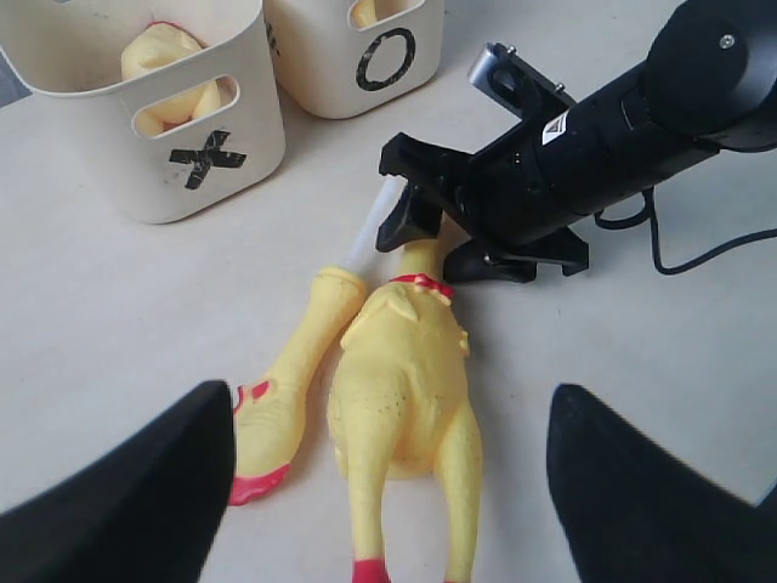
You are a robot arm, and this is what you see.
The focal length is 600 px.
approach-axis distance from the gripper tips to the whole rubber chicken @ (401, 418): 17cm
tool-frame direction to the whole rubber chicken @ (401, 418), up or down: down
